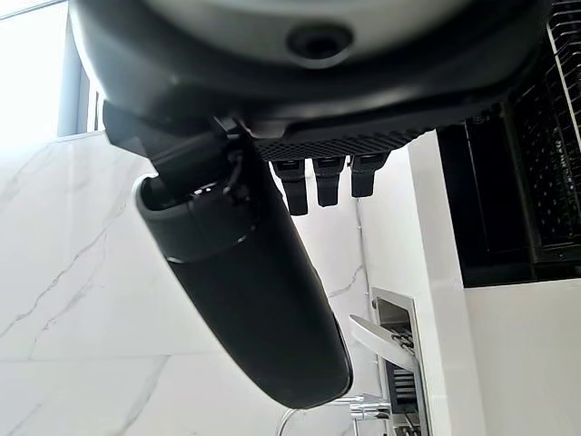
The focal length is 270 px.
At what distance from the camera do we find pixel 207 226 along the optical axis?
0.059 meters

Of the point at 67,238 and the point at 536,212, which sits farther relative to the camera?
the point at 67,238

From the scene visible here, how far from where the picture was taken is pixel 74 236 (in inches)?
36.06

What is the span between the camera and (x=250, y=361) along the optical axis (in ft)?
0.245

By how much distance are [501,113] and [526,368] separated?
0.341 m

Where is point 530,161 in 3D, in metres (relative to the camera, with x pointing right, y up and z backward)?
(0.333, 0.092, -0.376)

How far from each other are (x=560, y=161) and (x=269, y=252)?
0.494m

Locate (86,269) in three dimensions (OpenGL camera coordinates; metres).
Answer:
(-0.658, -0.135, -0.884)

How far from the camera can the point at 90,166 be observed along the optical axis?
0.964m

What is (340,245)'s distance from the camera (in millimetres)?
832

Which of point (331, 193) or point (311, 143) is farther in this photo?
point (331, 193)

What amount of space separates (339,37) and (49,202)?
4.126 ft

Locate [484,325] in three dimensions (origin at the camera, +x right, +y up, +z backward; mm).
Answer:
(243, -123, -341)

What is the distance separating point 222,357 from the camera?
2.541ft

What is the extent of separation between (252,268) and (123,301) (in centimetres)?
94.9

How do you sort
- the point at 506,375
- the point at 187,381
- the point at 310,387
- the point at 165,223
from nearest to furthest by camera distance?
the point at 165,223 → the point at 310,387 → the point at 506,375 → the point at 187,381

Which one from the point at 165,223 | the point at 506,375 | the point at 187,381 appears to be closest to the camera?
the point at 165,223

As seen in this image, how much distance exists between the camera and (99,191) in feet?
3.074

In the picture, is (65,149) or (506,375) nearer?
(506,375)

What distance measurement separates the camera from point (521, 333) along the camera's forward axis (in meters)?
0.334

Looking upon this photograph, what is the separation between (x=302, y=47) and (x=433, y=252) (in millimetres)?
339

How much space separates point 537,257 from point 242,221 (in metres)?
0.440

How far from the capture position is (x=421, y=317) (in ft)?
1.064
